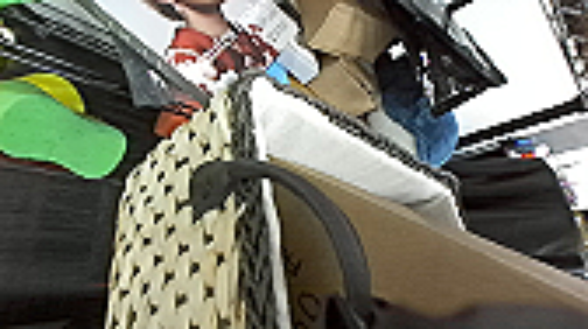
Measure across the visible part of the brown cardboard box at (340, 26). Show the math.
Real span ≈ 15.3 cm
Edges: (302, 20), (392, 36)
Apparent span = √((392 − 302)² + (36 − 20)²) = 91 px
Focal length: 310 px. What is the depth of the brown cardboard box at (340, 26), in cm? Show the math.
Depth = focal length × real span ÷ apparent span = 310 × 15.3 ÷ 91 = 52.1 cm
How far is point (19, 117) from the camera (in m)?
0.490
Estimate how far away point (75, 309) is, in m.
0.759
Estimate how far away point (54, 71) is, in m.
0.793
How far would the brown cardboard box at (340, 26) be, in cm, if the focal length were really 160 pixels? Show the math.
Depth = focal length × real span ÷ apparent span = 160 × 15.3 ÷ 91 = 26.9 cm
